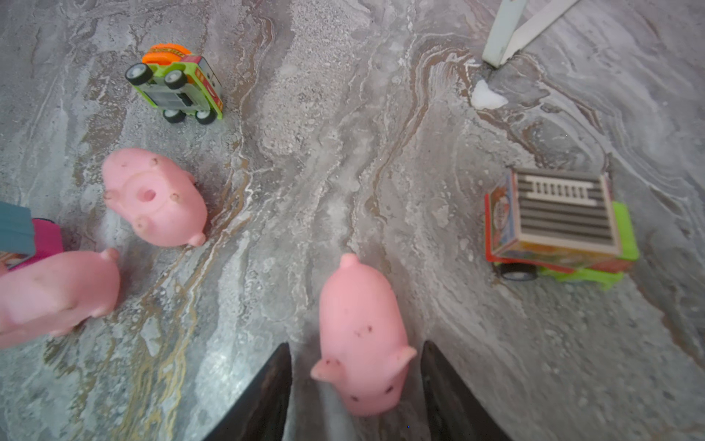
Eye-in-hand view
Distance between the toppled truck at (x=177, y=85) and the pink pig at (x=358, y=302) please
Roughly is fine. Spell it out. fourteen centimetres
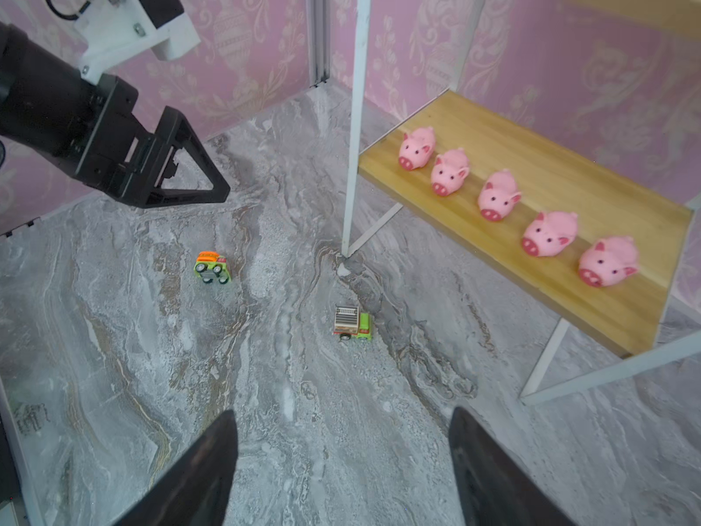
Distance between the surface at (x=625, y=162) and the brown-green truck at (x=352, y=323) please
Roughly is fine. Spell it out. forty-three centimetres
